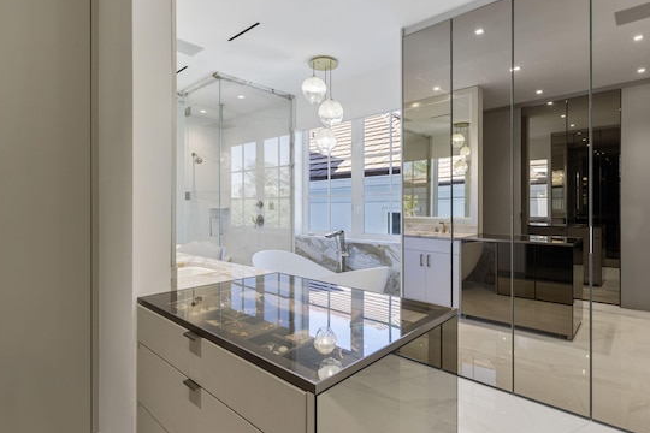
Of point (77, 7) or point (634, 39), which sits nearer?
point (77, 7)

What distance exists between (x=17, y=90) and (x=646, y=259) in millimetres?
3285

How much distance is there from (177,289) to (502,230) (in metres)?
2.24

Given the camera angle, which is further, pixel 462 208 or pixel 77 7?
pixel 462 208

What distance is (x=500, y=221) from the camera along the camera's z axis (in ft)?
8.22

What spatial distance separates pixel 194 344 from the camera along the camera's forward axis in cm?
114

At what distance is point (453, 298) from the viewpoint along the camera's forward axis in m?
2.83

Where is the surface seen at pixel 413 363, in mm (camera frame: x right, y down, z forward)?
(282, 468, 1069)

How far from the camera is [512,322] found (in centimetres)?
246

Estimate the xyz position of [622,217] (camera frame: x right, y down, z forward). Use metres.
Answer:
(1.80, 0.00, 1.99)

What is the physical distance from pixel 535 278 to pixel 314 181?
3265 mm

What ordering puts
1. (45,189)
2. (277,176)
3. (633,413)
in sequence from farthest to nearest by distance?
(277,176) > (633,413) > (45,189)

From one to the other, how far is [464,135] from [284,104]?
3.06 metres

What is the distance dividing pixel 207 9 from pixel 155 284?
2342 mm

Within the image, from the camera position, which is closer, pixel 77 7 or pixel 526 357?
pixel 77 7

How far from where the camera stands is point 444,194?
287cm

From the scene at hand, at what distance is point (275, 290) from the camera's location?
5.41 feet

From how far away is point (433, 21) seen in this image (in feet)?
9.19

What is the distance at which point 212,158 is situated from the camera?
4636mm

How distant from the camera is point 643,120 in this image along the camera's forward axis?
1.90m

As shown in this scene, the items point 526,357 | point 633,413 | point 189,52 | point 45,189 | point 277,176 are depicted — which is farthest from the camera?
point 277,176

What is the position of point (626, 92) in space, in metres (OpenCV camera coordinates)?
(1.78, -0.74, 1.94)

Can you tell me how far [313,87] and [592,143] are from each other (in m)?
2.08
